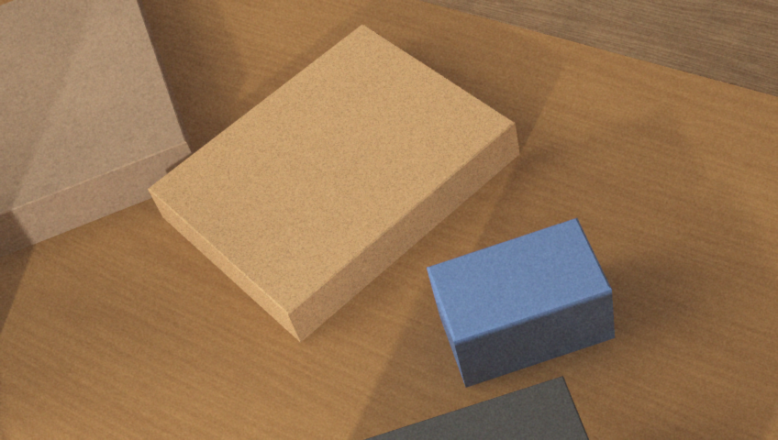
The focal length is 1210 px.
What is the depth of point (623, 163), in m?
0.694
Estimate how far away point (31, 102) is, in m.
0.764
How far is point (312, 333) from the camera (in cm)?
66.1
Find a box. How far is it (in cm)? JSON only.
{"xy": [334, 177], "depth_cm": 68.8}
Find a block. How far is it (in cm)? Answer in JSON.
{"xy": [523, 302], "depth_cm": 59.2}
